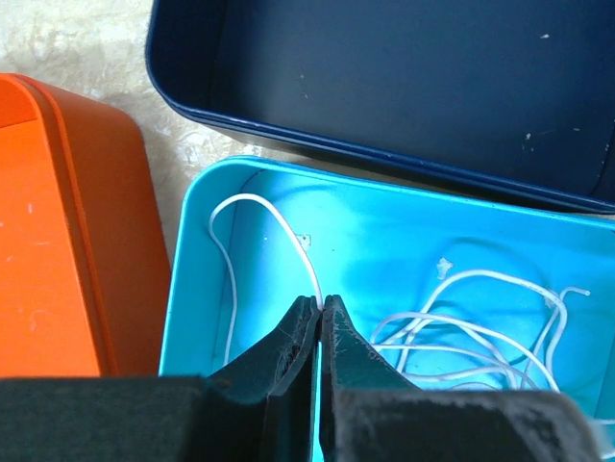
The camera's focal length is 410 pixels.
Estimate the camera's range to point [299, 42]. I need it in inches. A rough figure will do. 8 in
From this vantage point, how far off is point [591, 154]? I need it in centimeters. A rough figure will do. 17 cm
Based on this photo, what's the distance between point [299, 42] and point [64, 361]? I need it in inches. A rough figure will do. 8 in
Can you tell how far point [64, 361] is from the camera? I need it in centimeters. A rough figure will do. 23 cm
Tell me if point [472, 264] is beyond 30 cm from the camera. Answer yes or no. no
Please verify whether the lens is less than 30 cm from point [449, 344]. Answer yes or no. yes
